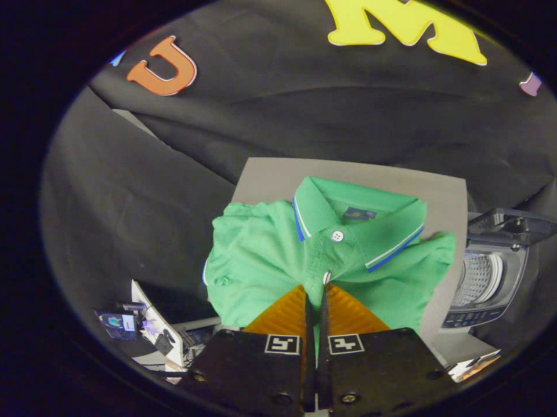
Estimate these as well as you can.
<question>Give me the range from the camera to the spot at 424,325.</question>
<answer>0.126 m.</answer>
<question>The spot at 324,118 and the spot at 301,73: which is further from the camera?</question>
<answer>The spot at 324,118.</answer>
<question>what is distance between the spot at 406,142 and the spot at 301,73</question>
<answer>0.517 m.</answer>
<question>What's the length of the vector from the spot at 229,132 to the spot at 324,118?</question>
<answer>0.396 m.</answer>
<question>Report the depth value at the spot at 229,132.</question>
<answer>0.710 m.</answer>
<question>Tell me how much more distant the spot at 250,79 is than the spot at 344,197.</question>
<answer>0.214 m.</answer>
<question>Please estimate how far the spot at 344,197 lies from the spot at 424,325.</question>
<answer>0.216 m.</answer>
